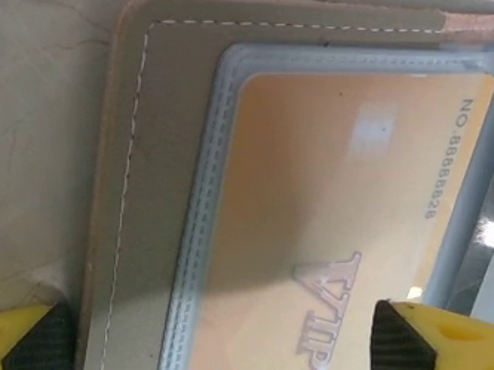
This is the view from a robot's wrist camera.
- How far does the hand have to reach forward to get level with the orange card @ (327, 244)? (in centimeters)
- The orange card @ (327, 244): 1.5 cm.
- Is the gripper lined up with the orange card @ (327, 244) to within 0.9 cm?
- no
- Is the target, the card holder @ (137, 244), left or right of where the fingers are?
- The answer is left.
